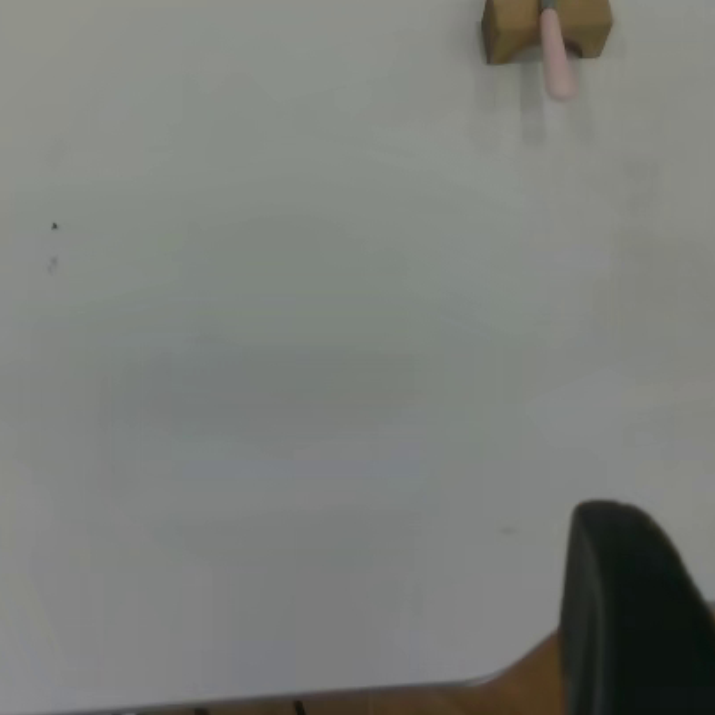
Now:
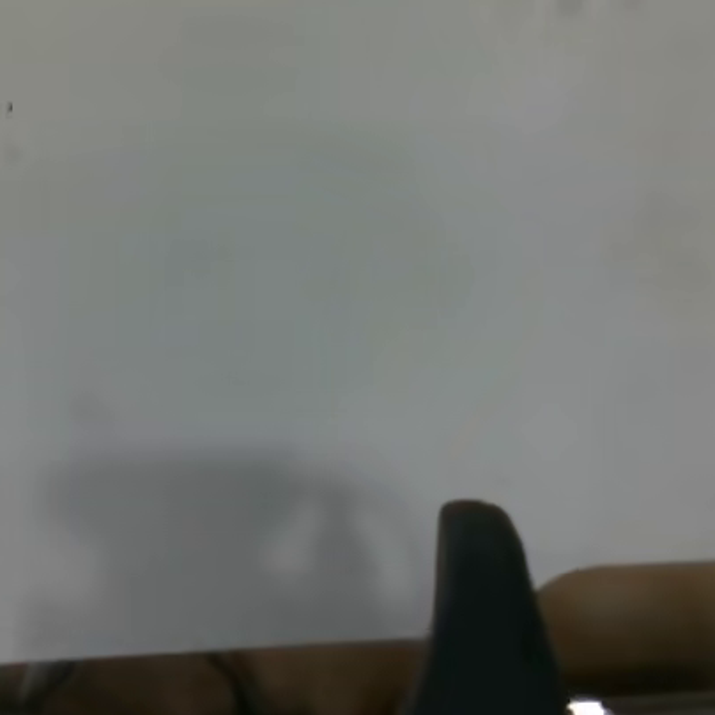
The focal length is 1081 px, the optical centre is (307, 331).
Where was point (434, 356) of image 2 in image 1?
[433, 415]
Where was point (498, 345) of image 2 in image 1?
[491, 405]
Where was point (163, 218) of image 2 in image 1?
[186, 306]
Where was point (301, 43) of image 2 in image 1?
[305, 169]
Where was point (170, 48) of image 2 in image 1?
[194, 176]
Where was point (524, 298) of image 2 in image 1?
[512, 364]
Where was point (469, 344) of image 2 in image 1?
[465, 404]
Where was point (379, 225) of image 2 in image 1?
[377, 307]
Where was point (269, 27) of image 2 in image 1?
[277, 158]
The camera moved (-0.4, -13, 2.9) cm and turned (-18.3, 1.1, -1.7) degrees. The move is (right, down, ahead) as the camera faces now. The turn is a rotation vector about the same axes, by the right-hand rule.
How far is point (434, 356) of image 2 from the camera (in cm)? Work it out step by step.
In image 1: (433, 415)
Lens distortion: small
Without the rotation = (433, 415) rotated by (18.3, -1.1, 1.7) degrees = (418, 68)
Parallax in y = 68 - 356 = -288 px
Pixels from centre = 68 - 331 = -263 px
Depth = (focal length * move down - pixels from centre * move ahead) / parallax = (1081 * (-13) - (-263) * 2.9) / (-288) = (-14053 - (-762.7)) / (-288) = -13290.3 / (-288) = 46.1 cm
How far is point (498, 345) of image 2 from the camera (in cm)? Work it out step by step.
In image 1: (491, 405)
Lens distortion: small
Without the rotation = (491, 405) rotated by (18.3, -1.1, 1.7) degrees = (477, 60)
Parallax in y = 60 - 345 = -285 px
Pixels from centre = 60 - 331 = -271 px
Depth = (focal length * move down - pixels from centre * move ahead) / parallax = (1081 * (-13) - (-271) * 2.9) / (-285) = (-14053 - (-785.9)) / (-285) = -13267.1 / (-285) = 46.6 cm
